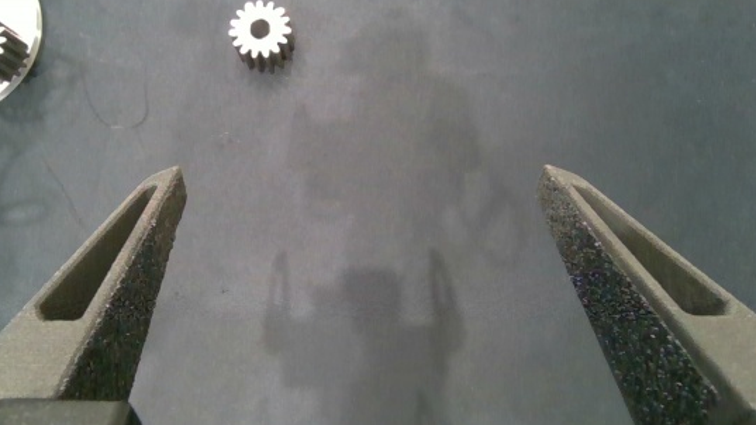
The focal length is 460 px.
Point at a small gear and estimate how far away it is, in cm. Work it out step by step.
Position in the image: (261, 31)
Endpoints: (248, 2), (275, 65)
Span in pixels = sqrt((275 - 248)**2 + (65 - 2)**2) = 69 px
True span ~ 4.6 cm
Distance = focal length * true span / span in pixels = 460 * 4.6 / 69 = 30.7 cm
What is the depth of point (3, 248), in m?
0.330
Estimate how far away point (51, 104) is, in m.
0.341
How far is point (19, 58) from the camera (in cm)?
33.3
